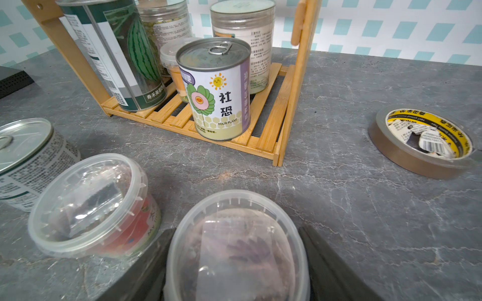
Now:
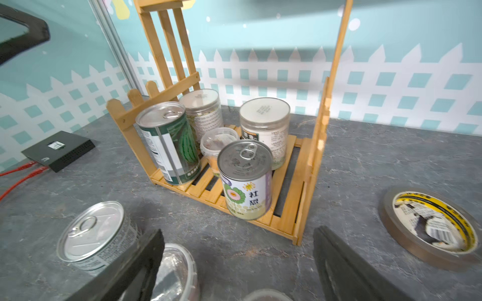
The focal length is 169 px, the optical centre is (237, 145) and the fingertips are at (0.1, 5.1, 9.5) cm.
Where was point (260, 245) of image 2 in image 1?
[235, 168]
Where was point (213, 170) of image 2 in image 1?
[181, 93]
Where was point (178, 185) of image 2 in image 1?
[136, 111]
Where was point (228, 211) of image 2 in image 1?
[198, 134]
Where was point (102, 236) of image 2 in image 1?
[18, 156]
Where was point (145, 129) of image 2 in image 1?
[69, 9]
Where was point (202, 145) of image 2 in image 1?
[162, 52]
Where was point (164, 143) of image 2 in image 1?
[103, 40]
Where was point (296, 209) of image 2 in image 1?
[278, 128]
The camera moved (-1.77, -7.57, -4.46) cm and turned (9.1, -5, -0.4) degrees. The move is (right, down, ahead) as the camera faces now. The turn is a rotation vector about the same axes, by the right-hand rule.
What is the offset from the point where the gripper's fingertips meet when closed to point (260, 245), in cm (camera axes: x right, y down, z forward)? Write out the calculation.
In image 1: (235, 168)
Lens distortion: small, but non-square pixels can throw off triangulation
Depth by eye ≈ 24.3 cm
Right of the camera ≈ 3.3 cm
Down from the camera ≈ 13.4 cm
Offset = (right, down, depth) − fingertips = (3.3, 13.4, 24.3) − (0.1, 5.1, 9.5) = (3.2, 8.3, 14.8) cm
Between the fingers? no
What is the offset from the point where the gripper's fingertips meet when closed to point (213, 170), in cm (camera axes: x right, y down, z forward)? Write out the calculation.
In image 1: (181, 93)
Lens distortion: small, but non-square pixels can throw off triangulation
Depth by eye ≈ 31.2 cm
Right of the camera ≈ -4.5 cm
Down from the camera ≈ 4.2 cm
Offset = (right, down, depth) − fingertips = (-4.5, 4.2, 31.2) − (0.1, 5.1, 9.5) = (-4.6, -0.9, 21.7) cm
Between the fingers? no
